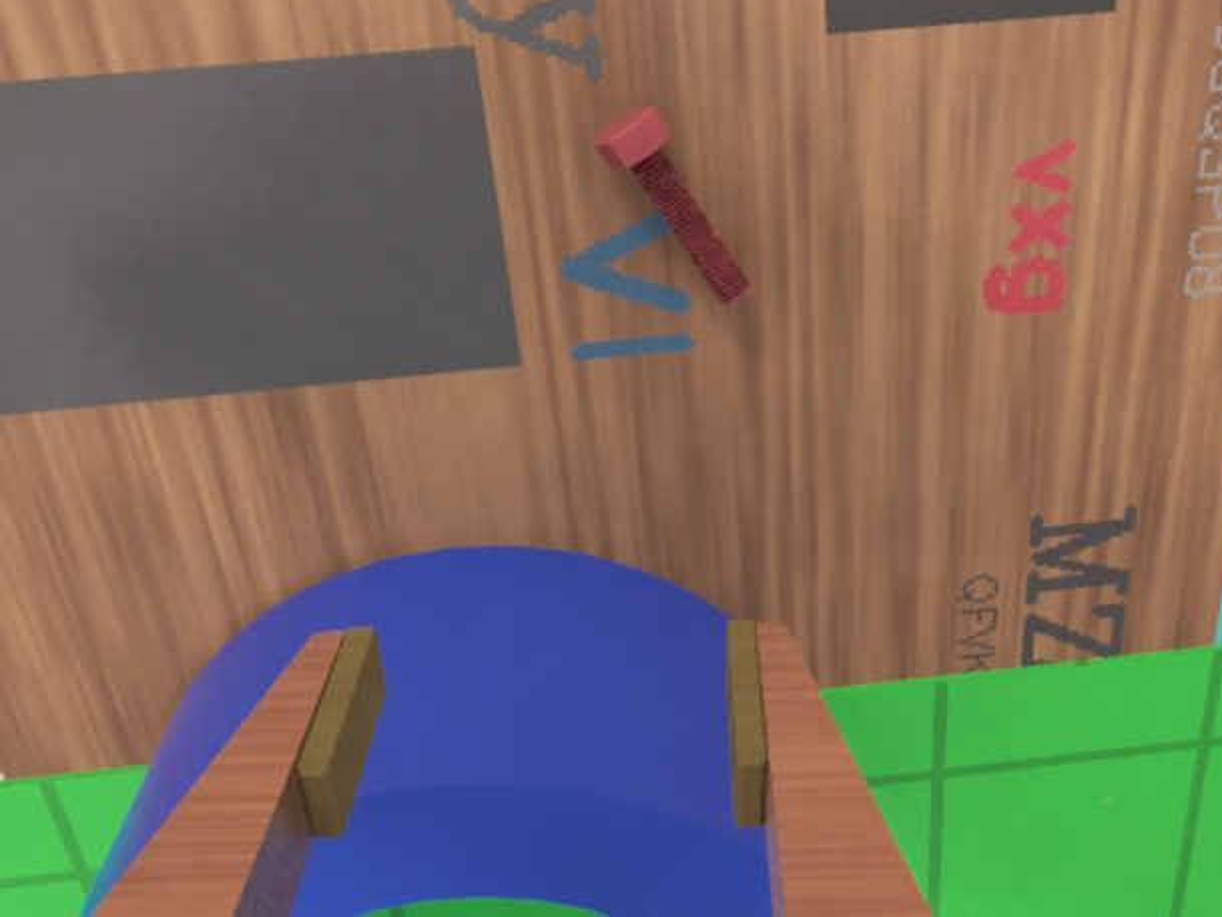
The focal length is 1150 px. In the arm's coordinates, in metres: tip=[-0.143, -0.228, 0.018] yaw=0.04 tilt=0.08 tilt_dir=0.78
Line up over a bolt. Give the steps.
Bolt: pixel (671, 197)
Where the gripper would land: (571, 307)
Offset right in the picture ≈ 0.014 m
Offset up in the picture ≈ 0.016 m
Picture right, in the arm's axes = (cos(yaw), sin(yaw)) = (cos(0.04), sin(0.04)) = (0.999, 0.040)
Picture up, in the arm's axes = (-sin(yaw), cos(yaw)) = (-0.040, 0.999)
Move = offset right × picture right + offset up × picture up = 0.014 × (0.999, 0.040) + 0.016 × (-0.040, 0.999) = (0.013, 0.017) m
Target = tip + move = (-0.143, -0.228) + (0.013, 0.017) = (-0.130, -0.211) m
Length of the move = √(0.013² + 0.017²) = 0.021 m
Lined up already (within 0.02 m)? 0.021 ≥ 0.02, so no
